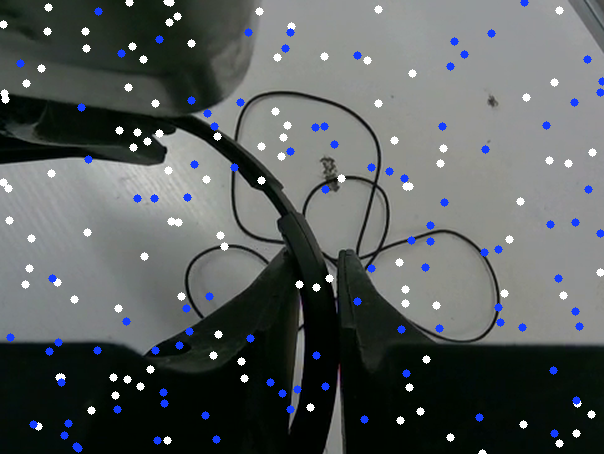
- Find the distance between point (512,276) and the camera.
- 0.405 metres
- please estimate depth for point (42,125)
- 0.112 metres
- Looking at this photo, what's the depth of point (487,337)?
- 0.395 metres
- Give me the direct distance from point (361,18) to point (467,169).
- 0.158 metres
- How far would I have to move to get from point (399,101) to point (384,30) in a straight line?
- 0.065 metres
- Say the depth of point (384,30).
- 0.407 metres
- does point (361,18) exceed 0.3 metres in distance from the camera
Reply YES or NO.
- YES
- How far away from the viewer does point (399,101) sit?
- 0.402 metres
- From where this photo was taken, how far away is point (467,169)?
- 0.408 metres
